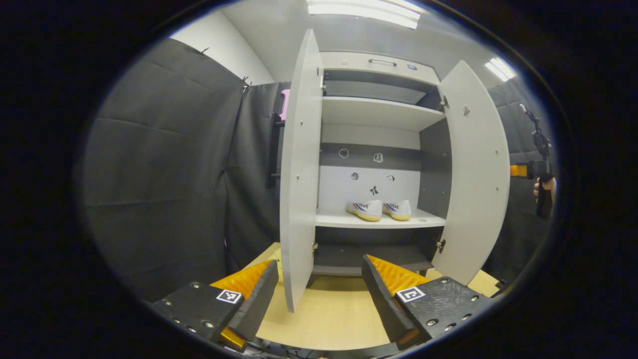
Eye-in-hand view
Tell which is farther away: the spot at pixel (335, 201) or the spot at pixel (366, 203).
Answer:
spot at pixel (335, 201)
Check whether the distance from the camera to the spot at pixel (255, 71) exceeds 700 mm. True or false?
Answer:
True
Of the spot at pixel (424, 267) and the spot at pixel (240, 118), which lies nearer to the camera?
Answer:
spot at pixel (424, 267)
how far away is the spot at pixel (215, 224) from the camera in this shot
In millimetres, please. Number only.
Answer:
836
How far into the scene is the spot at pixel (264, 225), counting from the camera? In millimetres, please. Number only.
Answer:
988
